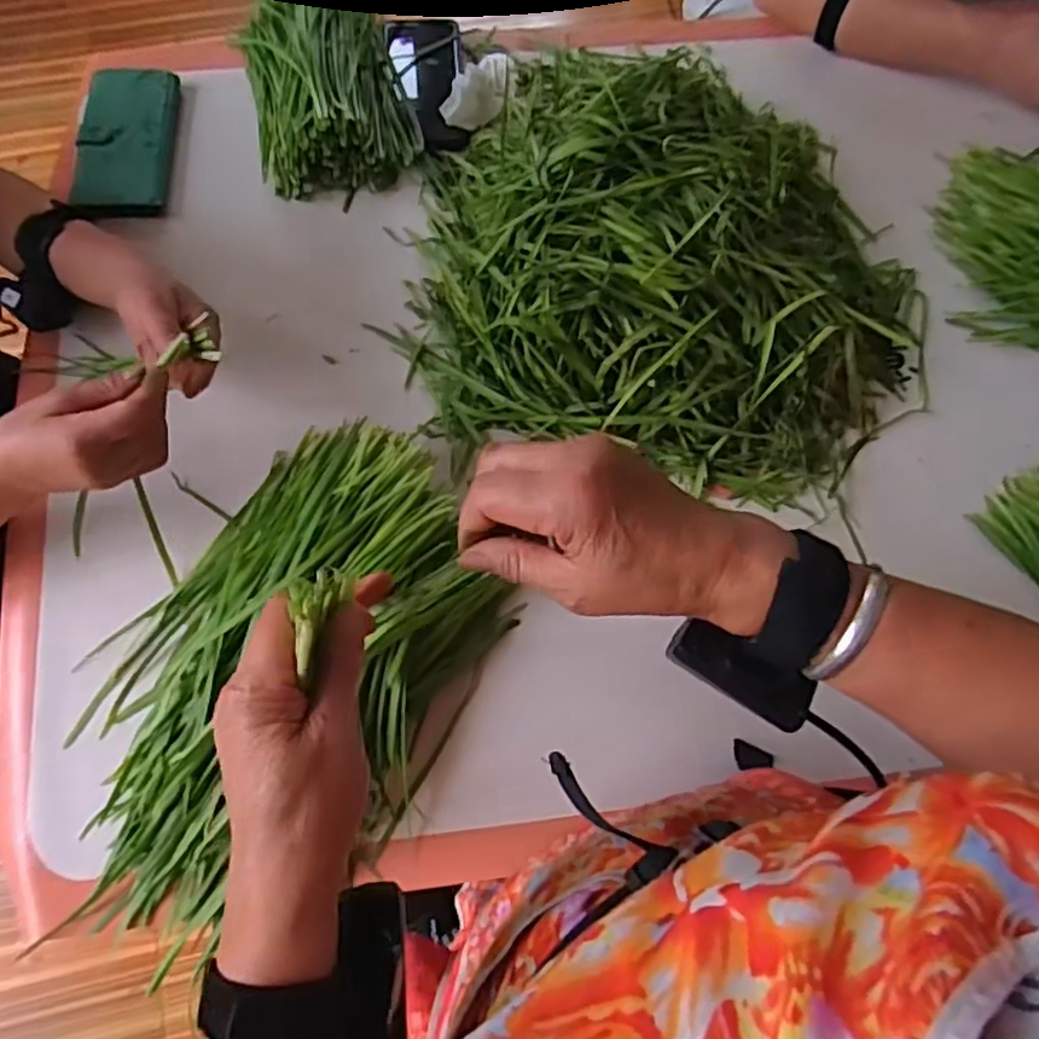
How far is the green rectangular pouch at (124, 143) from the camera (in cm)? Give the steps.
Endpoints: (135, 69), (116, 217)
Physical size ≈ 14.0 cm
Apparent size = sqrt((135 - 116)^2 + (217 - 69)^2) = 149 px
Focal length ≈ 740 px
Depth = focal length * physical size / apparent size = 740 * 14.0 / 149 = 69.5 cm
